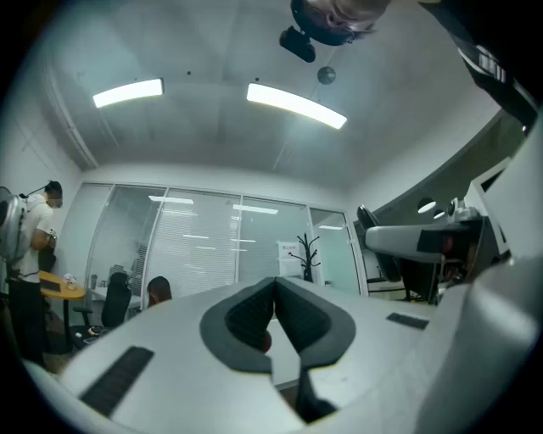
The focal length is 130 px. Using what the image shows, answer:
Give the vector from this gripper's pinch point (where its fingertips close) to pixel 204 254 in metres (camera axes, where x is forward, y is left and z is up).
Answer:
(1.207, 0.778, -0.390)

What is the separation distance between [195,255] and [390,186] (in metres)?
2.950

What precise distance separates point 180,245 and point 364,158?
349.5 centimetres

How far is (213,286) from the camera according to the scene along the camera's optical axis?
3.957ft

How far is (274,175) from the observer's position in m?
2.134

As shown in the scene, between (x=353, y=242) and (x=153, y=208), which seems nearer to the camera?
(x=153, y=208)

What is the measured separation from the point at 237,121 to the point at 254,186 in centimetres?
125.0

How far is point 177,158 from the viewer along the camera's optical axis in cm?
170.2

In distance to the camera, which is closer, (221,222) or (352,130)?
(221,222)

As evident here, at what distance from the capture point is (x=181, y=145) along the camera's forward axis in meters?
1.832

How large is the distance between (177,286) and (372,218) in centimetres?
166.0

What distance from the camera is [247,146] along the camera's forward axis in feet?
7.465

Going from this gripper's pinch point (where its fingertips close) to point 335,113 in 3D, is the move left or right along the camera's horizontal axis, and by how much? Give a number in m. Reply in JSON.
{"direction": "right", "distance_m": 0.692}

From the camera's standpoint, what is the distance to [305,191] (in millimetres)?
2201

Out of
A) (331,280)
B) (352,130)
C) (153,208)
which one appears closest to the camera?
(153,208)

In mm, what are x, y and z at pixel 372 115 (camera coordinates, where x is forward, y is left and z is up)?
(1642, -1856, 1864)

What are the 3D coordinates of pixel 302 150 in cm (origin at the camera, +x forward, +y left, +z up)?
(244.0, -60.9, 135.2)

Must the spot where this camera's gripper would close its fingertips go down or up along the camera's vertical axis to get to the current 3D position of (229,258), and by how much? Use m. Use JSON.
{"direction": "down", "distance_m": 0.437}

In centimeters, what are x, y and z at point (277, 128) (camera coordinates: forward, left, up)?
(205.9, -8.9, 159.0)

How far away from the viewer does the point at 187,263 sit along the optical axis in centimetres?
121.7

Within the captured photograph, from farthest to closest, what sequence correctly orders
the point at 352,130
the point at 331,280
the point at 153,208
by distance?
1. the point at 352,130
2. the point at 331,280
3. the point at 153,208

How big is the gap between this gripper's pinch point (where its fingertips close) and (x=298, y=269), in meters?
1.618

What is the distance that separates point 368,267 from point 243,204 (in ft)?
8.096

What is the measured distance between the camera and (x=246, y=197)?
70.63 inches

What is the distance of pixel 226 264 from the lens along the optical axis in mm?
1354

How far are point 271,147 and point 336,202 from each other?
1.680m

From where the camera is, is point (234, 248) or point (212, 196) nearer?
point (234, 248)
